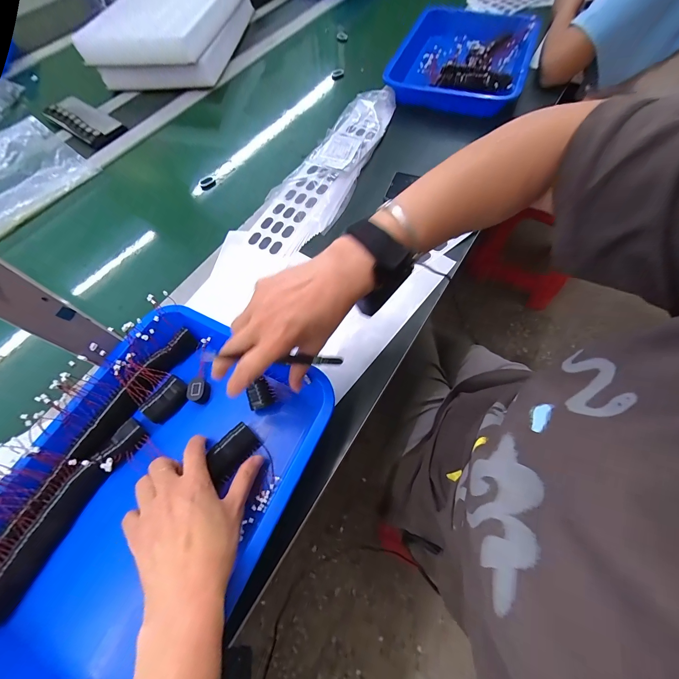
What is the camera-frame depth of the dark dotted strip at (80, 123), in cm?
66.3
